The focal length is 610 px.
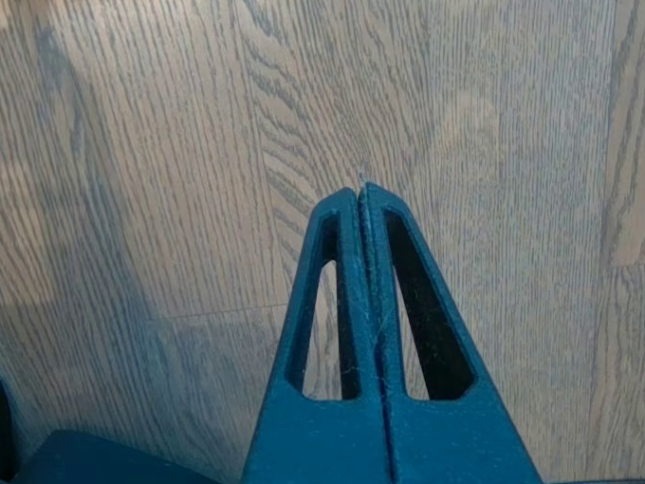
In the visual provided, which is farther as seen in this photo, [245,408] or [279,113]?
[245,408]

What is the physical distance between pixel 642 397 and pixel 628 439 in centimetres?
4.9

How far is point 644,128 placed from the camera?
1.441ft

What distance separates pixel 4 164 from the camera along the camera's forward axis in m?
0.456

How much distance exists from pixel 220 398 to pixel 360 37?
331 mm

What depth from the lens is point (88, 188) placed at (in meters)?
0.464

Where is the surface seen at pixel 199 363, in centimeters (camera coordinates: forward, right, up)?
(53.2, -10.8, -10.7)

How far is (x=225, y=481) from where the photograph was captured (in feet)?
1.925

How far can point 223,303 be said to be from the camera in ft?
1.660

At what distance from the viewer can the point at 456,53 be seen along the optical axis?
0.418m

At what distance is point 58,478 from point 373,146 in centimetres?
35.3

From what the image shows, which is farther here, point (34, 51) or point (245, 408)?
point (245, 408)

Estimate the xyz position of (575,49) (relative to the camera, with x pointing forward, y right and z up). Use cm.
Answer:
(41.6, 17.2, 13.1)

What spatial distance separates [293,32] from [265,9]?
0.079 ft

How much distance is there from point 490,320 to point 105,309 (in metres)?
0.321

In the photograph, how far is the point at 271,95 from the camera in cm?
43.2

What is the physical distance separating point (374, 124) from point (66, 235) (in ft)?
0.843

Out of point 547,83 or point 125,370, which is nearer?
point 547,83

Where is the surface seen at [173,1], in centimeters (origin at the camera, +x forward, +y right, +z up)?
(40.7, -10.1, 16.2)

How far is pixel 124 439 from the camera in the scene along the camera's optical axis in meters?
0.569

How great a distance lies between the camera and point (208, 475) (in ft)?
1.921
